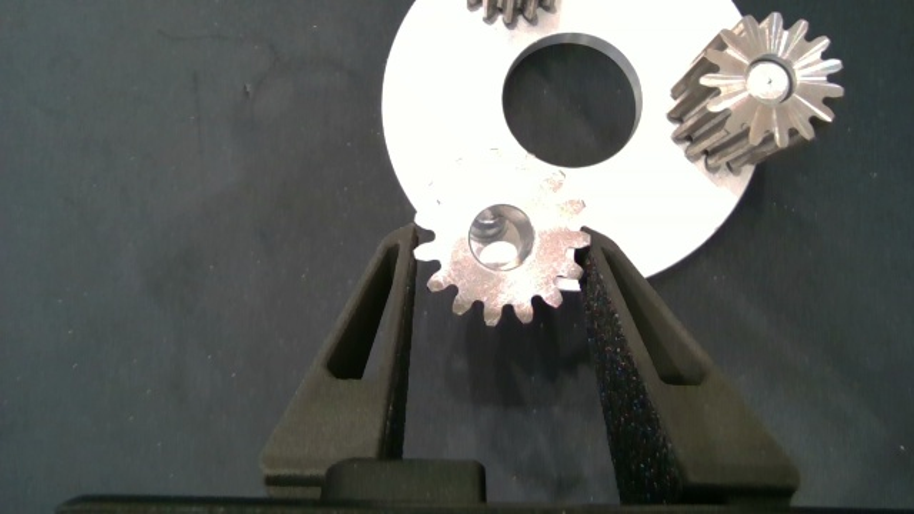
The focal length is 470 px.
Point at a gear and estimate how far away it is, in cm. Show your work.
Location: (750, 93)
Opposite edges: (721, 33), (783, 149)
Size in the image = √((783 - 721)² + (149 - 33)²) = 132 px
Physical size ≈ 4.1 cm
Depth = focal length · physical size / size in the image = 470 · 4.1 / 132 = 14.6 cm
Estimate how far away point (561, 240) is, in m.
0.108
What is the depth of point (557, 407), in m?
0.173
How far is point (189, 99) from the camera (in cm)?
18.6
